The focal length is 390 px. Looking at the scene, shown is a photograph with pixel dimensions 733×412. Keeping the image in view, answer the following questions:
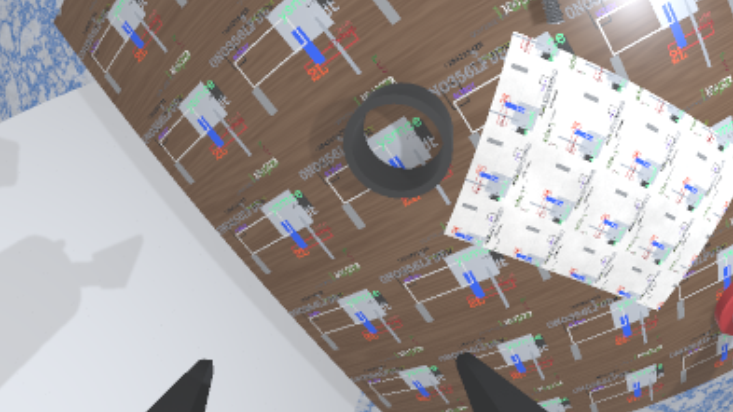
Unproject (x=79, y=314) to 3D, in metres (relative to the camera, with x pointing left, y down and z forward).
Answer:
(0.428, 0.162, 0.462)

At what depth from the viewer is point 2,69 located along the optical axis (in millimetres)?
1147

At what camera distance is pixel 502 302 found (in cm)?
42.9

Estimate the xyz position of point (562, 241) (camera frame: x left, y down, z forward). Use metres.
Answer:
(-0.205, 0.034, 0.375)

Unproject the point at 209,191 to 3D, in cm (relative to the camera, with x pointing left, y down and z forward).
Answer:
(18.7, -1.9, 44.5)

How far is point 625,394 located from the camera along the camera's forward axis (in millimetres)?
456

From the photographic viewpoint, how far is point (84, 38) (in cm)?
37.1

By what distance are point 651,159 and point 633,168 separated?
2.2cm

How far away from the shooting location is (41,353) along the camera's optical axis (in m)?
0.386

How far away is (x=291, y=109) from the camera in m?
0.373

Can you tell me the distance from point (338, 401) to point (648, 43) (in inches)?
35.23

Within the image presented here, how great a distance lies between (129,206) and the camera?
622mm

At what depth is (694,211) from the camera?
319mm

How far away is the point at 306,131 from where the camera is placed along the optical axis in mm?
382

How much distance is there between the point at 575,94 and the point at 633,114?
0.062 metres

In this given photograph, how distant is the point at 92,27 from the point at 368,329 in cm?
52.6

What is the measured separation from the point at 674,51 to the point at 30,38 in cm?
183.8
